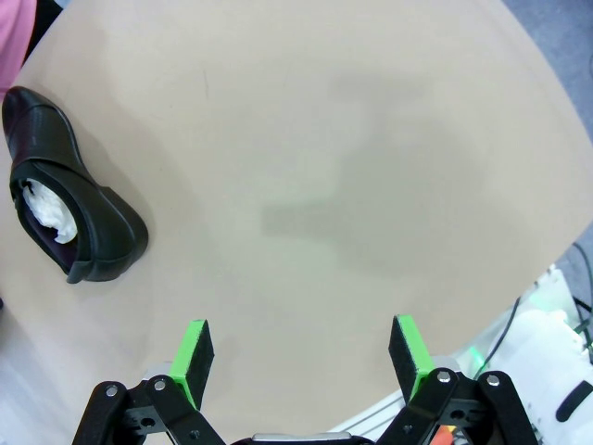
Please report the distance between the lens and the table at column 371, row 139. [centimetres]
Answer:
About 28 centimetres from the camera.
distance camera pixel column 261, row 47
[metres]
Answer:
Close to 0.27 metres.
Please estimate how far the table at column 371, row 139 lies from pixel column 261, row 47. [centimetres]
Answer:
Best guess: 13 centimetres.
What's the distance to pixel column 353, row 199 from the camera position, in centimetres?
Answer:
I'd estimate 30 centimetres.
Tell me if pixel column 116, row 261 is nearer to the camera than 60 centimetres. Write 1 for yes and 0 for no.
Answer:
1
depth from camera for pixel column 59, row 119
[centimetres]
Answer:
27 centimetres or so.
